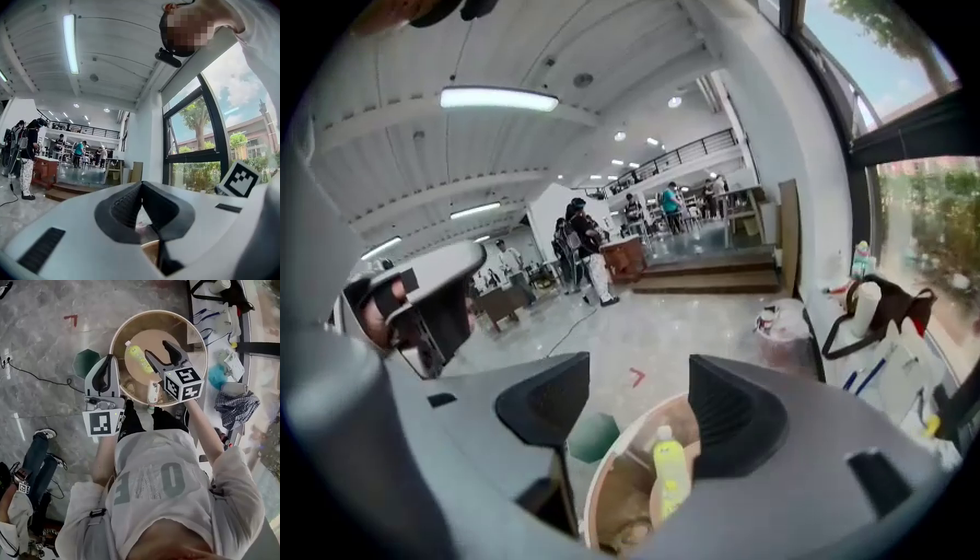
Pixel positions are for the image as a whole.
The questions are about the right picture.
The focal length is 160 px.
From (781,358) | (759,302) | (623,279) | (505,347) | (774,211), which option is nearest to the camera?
(781,358)

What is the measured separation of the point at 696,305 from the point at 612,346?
35.63 inches

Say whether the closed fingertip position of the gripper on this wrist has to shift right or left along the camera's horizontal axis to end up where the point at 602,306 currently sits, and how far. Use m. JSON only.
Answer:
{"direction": "left", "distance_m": 0.454}

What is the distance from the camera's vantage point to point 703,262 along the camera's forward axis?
211.6 centimetres

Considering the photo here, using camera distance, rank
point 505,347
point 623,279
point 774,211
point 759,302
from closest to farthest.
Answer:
1. point 759,302
2. point 774,211
3. point 505,347
4. point 623,279

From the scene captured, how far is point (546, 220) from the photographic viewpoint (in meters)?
4.62

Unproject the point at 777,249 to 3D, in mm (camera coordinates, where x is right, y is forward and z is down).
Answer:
(1644, 1562, -317)

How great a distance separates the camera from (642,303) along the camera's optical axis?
2029 millimetres

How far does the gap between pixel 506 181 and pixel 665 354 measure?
4044 mm

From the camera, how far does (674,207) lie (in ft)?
14.68

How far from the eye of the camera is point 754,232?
7.609ft

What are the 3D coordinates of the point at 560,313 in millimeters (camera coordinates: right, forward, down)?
(-1236, 2536, 614)

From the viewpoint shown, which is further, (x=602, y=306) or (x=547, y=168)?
(x=547, y=168)

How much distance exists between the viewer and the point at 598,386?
1.01 meters

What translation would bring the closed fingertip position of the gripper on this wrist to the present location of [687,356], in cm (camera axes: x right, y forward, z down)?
(36.6, 94.7, 50.4)

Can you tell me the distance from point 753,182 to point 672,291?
165.3cm

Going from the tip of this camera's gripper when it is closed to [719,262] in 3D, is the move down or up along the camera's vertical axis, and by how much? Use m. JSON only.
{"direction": "up", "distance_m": 0.231}

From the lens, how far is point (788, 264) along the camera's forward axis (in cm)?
123.5

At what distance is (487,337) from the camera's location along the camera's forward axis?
2384 mm

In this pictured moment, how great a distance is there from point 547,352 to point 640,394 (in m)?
1.22

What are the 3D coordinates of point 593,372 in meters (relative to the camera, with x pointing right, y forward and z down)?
(-0.331, 1.157, 0.752)

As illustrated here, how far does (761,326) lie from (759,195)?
8.366 feet

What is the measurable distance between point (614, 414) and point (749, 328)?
1.09 m

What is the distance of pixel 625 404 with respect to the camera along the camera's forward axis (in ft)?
2.74

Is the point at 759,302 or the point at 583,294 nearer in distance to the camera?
the point at 759,302

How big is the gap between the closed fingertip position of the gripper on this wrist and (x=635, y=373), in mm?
1128

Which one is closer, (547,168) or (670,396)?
(670,396)
